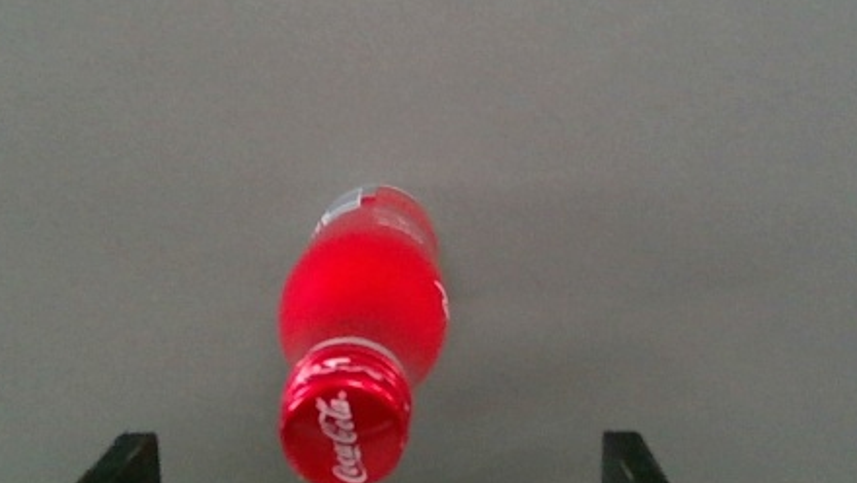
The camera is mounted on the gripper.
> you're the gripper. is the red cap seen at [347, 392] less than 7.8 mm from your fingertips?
no
